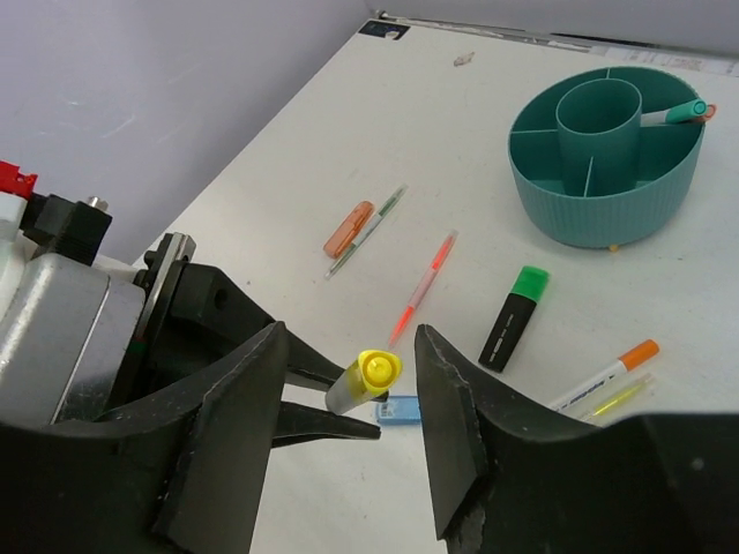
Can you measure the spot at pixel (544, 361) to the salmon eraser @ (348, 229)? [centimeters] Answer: 28.0
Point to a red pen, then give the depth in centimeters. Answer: (424, 286), 48.3 centimeters
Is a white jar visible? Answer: Nope.
